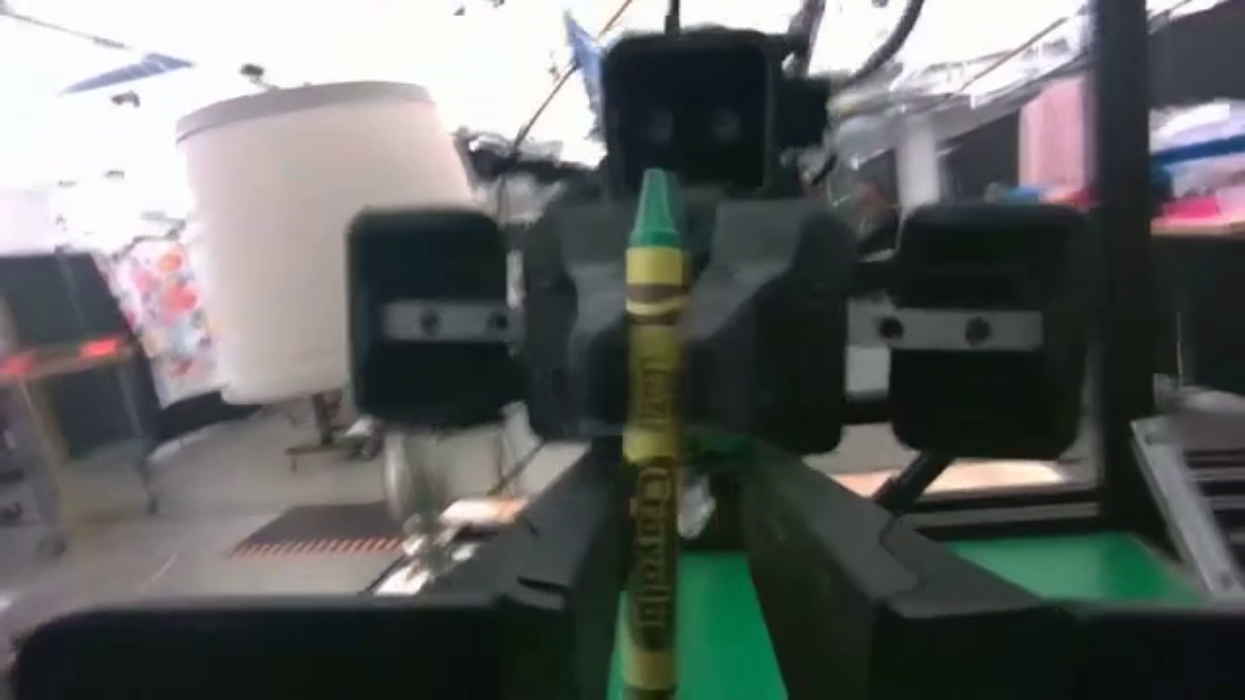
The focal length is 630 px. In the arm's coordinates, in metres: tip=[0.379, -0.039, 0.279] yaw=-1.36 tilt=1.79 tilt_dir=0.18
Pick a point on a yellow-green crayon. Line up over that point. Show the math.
Yellow-green crayon: at (654, 249)
Spot straight below the gripper: (686, 465)
Gap right in the image ≈ -0.002 m
Gap up in the image ≈ -0.009 m (measured parallel to the ground, though from here the point appears above the landing spot)
Image right, in the arm's axes = (cos(yaw), sin(yaw)) = (cos(-1.36), sin(-1.36)) = (0.209, -0.978)
Image up, in the arm's axes = (-sin(yaw), cos(yaw)) = (0.978, 0.209)
Move = gap right × image right + gap up × image up = -0.002 × (0.209, -0.978) + (-0.009) × (0.978, 0.209) = (-0.009, 0.000) m
Target = tip + move = (0.379, -0.039) + (-0.009, 0.000) = (0.370, -0.039) m
Distance to move = √((-0.009)² + 0.000²) = 0.009 m
Lined up to begin with (within 0.02 m)? 0.009 < 0.02, so yes
